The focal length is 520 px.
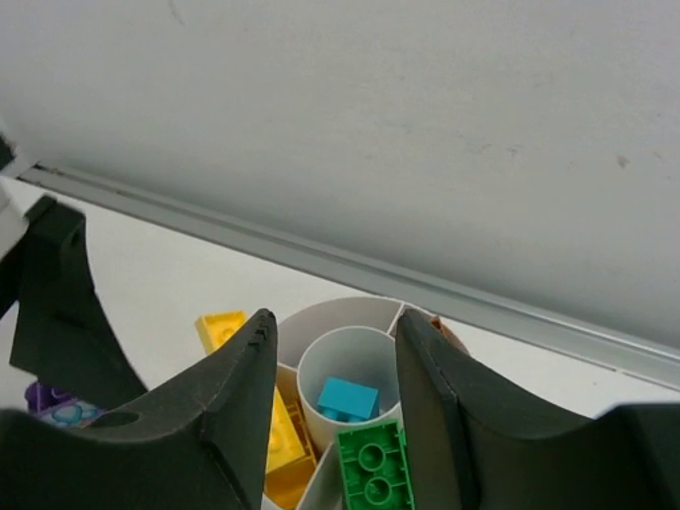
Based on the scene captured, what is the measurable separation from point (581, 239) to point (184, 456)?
1.412 ft

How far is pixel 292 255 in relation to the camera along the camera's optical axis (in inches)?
21.40

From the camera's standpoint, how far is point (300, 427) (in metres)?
0.310

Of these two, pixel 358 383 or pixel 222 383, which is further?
pixel 358 383

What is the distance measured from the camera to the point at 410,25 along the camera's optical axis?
0.376 metres

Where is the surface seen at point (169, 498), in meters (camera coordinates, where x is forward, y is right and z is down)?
(0.057, -0.018, 0.026)

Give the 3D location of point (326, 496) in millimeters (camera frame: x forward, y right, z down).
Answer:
(275, -7, 126)

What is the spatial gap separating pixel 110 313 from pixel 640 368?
1.519 feet

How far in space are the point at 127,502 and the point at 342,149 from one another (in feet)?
1.473

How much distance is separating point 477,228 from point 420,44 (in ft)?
0.568

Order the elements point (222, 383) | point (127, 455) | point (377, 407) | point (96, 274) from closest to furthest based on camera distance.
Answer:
point (127, 455) < point (222, 383) < point (377, 407) < point (96, 274)

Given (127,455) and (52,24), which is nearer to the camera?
(127,455)

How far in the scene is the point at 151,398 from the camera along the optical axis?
3.42 inches

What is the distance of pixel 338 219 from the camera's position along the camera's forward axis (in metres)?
0.546

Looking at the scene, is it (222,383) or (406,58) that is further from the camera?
(406,58)

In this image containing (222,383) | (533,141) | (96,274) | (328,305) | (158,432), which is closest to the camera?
(158,432)

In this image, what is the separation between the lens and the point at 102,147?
65.7 cm

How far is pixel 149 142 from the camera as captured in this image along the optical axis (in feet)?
1.990

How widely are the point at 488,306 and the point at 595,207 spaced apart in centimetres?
13.2

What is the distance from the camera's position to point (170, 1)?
0.461 m

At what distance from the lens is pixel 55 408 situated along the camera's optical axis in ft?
1.230

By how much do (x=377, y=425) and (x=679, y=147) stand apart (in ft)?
0.914

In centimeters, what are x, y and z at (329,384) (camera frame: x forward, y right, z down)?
(30.6, -0.6, 7.6)
